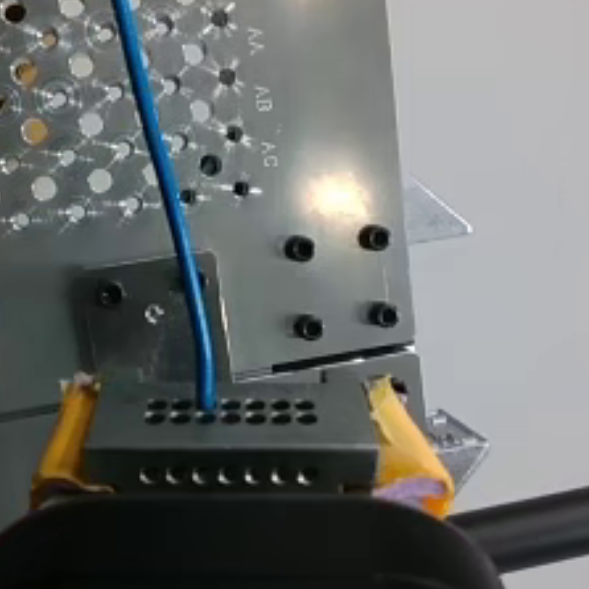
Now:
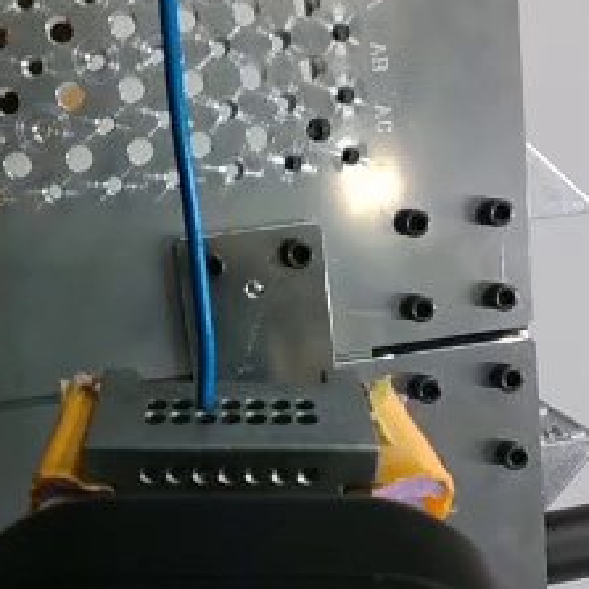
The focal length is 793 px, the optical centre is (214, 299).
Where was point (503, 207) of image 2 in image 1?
[381, 233]
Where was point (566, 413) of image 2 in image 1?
[461, 421]
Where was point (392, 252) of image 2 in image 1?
[282, 276]
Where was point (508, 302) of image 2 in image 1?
[390, 320]
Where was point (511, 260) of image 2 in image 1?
[392, 281]
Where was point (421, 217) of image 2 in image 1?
[307, 244]
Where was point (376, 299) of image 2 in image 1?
[269, 320]
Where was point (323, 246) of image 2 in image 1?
[217, 273]
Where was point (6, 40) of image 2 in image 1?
out of view
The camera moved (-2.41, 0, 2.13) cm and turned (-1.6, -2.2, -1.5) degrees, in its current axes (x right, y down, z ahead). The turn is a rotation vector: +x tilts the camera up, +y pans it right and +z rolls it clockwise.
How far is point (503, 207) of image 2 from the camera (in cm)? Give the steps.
In image 1: (381, 233)
Lens distortion: small
Without the rotation = (381, 233) rotated by (1.6, 2.2, 1.5) degrees = (416, 215)
Shift in x = 416 − 503 = -87 px
Pixels from centre = 416 − 214 = 202 px
Depth = (focal length × move right − pixels from centre × move ahead) ÷ shift = (793 × (-2.41) − 202 × 2.13) ÷ (-87) = (-1911.13 − 430.26) ÷ (-87) = -2341.39 ÷ (-87) = 26.9 cm
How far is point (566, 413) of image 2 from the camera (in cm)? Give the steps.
In image 1: (461, 421)
Lens distortion: small
Without the rotation = (461, 421) rotated by (1.6, 2.2, 1.5) degrees = (491, 407)
Shift in x = 491 − 566 = -75 px
Pixels from centre = 491 − 214 = 277 px
Depth = (focal length × move right − pixels from centre × move ahead) ÷ shift = (793 × (-2.41) − 277 × 2.13) ÷ (-75) = (-1911.13 − 590.01) ÷ (-75) = -2501.14 ÷ (-75) = 33.3 cm
